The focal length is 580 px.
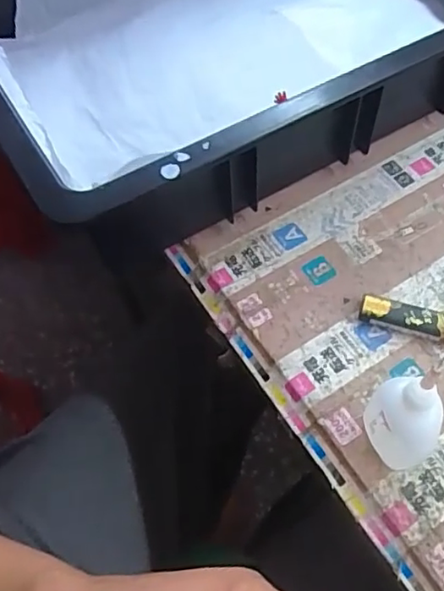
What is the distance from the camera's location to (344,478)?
0.34m

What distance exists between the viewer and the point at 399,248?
1.350 feet

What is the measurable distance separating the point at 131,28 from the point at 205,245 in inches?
9.82

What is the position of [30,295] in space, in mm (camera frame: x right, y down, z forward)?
(-392, -1, 1251)

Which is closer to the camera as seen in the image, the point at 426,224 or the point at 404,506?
the point at 404,506

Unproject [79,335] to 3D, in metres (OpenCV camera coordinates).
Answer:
(-0.279, 0.079, 1.190)

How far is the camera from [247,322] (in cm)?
39.0

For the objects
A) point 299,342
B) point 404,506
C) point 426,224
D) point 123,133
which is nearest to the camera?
point 404,506

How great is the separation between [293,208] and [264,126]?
95 mm

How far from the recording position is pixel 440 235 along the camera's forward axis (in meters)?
0.41

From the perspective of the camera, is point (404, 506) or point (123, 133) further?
point (123, 133)

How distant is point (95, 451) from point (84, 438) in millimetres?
15

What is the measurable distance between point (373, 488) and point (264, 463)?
75.9 centimetres

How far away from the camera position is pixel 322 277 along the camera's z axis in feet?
1.32

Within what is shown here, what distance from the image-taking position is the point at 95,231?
1.14m

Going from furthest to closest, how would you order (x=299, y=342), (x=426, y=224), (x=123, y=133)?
(x=123, y=133) > (x=426, y=224) > (x=299, y=342)

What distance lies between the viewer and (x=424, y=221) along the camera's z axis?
41.9 centimetres

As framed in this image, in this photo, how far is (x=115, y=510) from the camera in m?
0.48

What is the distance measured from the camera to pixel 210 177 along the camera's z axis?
37.90 inches

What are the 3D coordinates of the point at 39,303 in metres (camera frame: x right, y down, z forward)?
(-0.370, 0.015, 1.240)

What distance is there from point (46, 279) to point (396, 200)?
94.1 centimetres

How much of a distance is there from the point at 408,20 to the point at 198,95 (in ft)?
0.69

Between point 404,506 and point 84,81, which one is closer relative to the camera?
point 404,506
